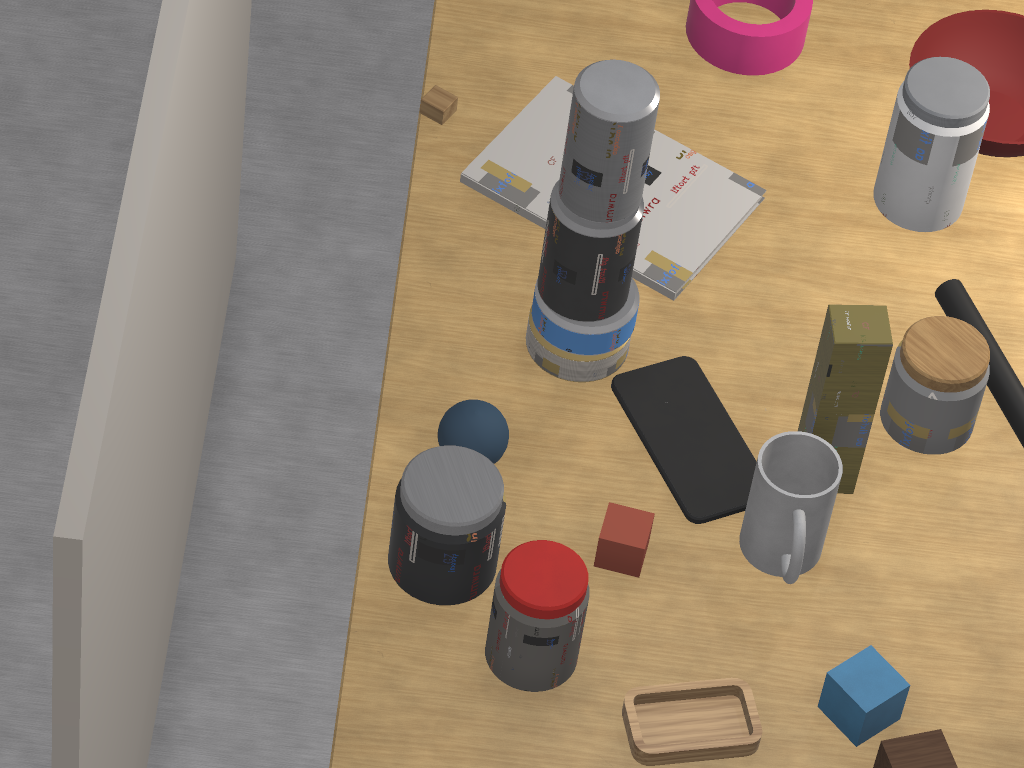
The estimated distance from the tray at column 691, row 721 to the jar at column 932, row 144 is 0.6 metres.
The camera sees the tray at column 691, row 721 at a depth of 2.9 metres.
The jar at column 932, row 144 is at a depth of 3.2 metres.
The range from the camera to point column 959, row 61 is 3.2 metres.
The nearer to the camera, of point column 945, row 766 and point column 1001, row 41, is point column 945, row 766.
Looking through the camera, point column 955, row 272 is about 3.2 metres away.
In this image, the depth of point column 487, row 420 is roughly 3.0 metres.
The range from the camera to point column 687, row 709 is 2.9 metres.
